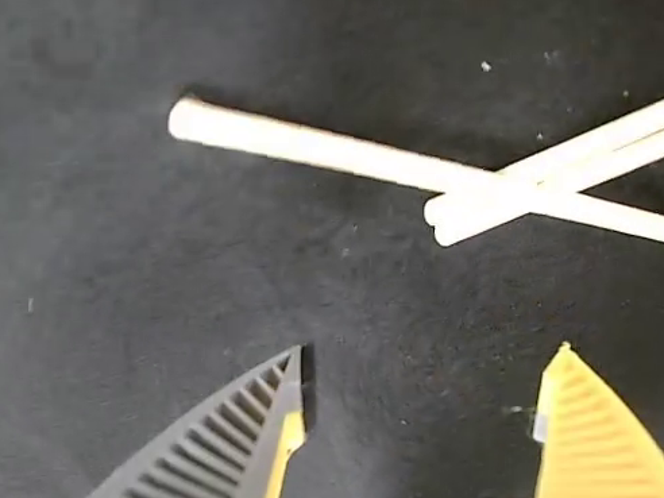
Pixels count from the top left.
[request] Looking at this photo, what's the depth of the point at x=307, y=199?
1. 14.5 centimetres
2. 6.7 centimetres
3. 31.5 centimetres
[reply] 1. 14.5 centimetres
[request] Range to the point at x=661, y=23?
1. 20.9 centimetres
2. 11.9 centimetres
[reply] 2. 11.9 centimetres
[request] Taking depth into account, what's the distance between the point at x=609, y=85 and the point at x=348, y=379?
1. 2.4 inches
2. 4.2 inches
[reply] 2. 4.2 inches
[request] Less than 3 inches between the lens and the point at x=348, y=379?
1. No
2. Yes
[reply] 1. No
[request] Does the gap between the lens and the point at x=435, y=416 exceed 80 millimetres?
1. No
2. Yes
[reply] 2. Yes
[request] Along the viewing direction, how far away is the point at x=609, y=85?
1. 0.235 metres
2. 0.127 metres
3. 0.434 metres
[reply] 2. 0.127 metres
